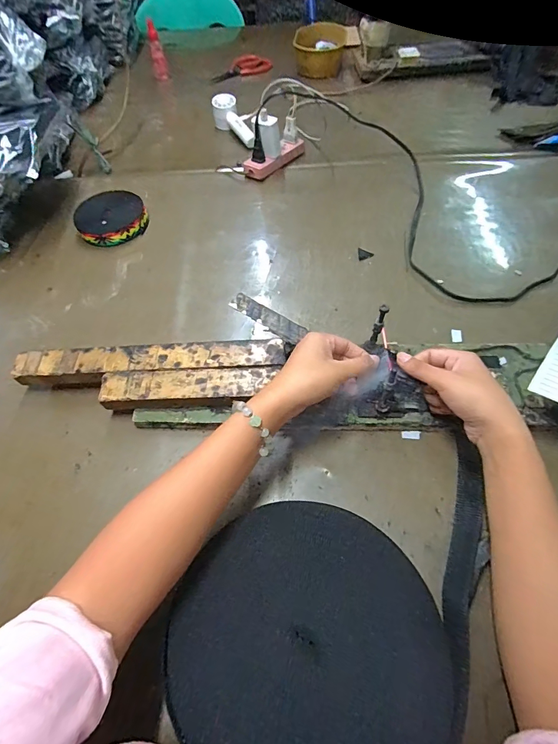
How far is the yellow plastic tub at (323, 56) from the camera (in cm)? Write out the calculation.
Edge pixels: (319, 21), (319, 79)
Actual size: about 14.8 cm
Size in pixels = 79 - 21 = 58 px
Focal length: about 380 px
Depth = focal length * actual size / size in pixels = 380 * 14.8 / 58 = 97.0 cm
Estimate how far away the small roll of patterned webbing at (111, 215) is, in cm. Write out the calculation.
Edge pixels: (72, 218), (149, 218)
Actual size: about 13.2 cm
Size in pixels = 149 - 72 = 77 px
Depth = focal length * actual size / size in pixels = 380 * 13.2 / 77 = 65.1 cm
